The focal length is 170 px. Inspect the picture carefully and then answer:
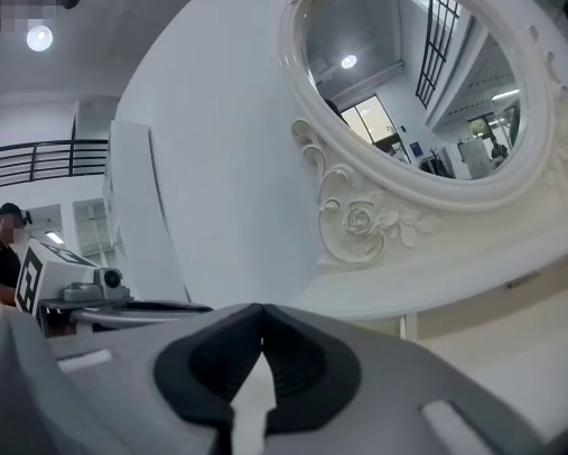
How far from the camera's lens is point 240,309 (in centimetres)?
9.8

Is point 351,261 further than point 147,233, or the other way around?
point 147,233

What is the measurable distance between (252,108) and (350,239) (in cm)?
43.3

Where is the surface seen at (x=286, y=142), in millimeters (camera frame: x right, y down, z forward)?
(9, -209, 390)

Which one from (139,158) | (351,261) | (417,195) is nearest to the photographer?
(417,195)

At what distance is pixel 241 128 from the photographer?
0.449 meters

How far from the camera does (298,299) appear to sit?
0.282 metres

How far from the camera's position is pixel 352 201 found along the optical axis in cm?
30.3

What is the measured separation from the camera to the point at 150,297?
0.660 m

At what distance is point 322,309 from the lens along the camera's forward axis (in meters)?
0.228

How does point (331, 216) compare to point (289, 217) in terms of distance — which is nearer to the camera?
point (331, 216)

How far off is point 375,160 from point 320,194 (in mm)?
119

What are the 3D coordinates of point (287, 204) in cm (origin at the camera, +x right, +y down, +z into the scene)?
(0.9, -5.8, 42.2)

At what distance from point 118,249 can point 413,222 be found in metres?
1.845

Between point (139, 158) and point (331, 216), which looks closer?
point (331, 216)

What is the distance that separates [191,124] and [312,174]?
0.581 m

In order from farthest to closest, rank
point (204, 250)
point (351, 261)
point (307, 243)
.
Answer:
point (204, 250)
point (307, 243)
point (351, 261)

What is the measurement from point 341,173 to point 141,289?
95.4 cm

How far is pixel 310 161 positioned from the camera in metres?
0.366

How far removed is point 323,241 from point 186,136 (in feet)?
2.310

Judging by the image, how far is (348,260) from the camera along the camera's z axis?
322mm

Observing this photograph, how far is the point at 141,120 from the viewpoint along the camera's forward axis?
917 mm

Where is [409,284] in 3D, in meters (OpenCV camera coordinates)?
(0.179, 0.080, 0.210)
